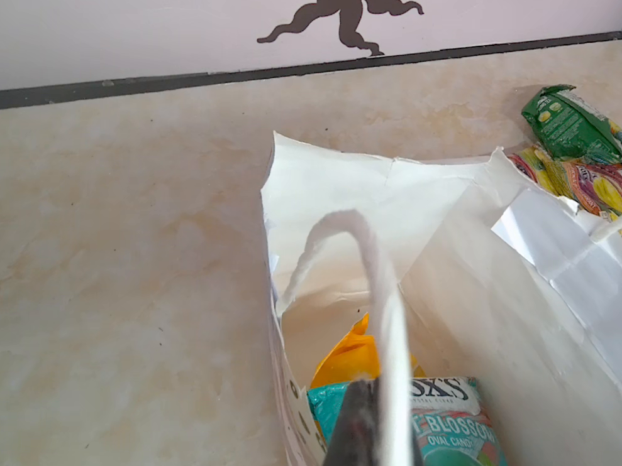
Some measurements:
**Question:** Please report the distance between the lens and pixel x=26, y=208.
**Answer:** ~454 mm

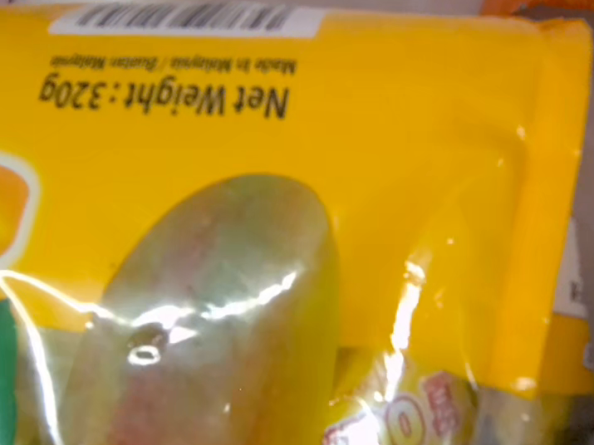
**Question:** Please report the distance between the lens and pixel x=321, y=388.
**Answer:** ~83 mm

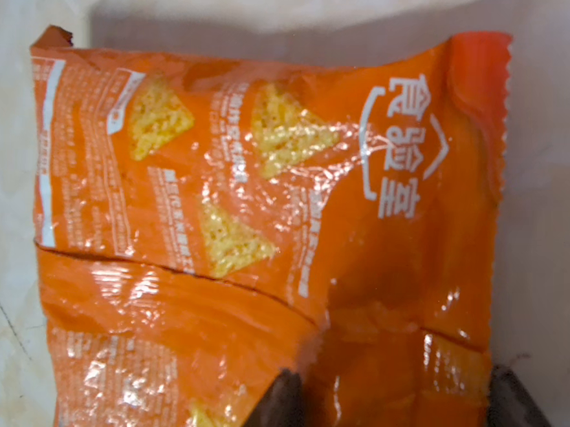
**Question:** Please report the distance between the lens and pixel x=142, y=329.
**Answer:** ~128 mm

